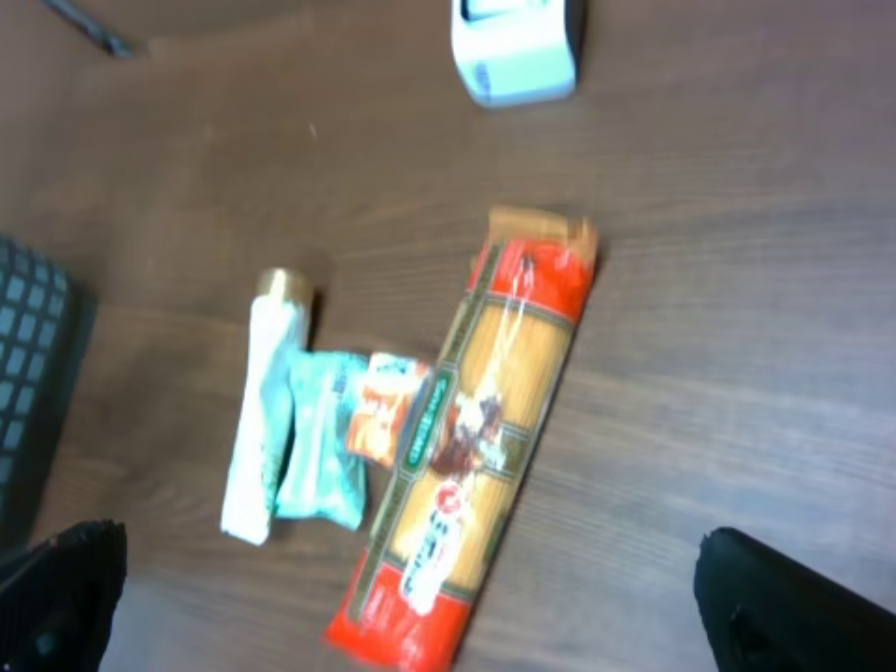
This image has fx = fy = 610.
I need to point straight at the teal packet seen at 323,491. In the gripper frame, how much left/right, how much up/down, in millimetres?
64 mm to the left and 210 mm down.

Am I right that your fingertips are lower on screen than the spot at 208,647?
No.

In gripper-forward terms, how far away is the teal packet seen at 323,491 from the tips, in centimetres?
27.3 cm.

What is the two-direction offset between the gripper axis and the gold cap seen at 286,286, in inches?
4.1 in to the left and 3.9 in down.

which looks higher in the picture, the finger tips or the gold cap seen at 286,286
The gold cap seen at 286,286.

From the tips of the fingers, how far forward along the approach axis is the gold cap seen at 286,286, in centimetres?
39.4 cm.

